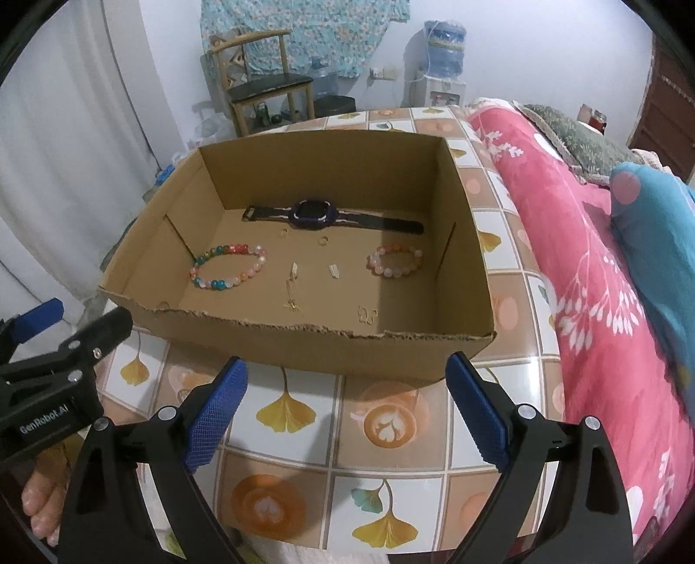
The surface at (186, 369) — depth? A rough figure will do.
9 in
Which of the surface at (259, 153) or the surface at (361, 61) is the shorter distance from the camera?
the surface at (259, 153)
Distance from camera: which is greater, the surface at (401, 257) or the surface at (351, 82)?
the surface at (351, 82)
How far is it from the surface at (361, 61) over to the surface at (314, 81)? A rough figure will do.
14 in
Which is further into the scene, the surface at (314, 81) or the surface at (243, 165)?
the surface at (314, 81)
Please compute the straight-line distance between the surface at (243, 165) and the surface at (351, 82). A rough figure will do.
65 in
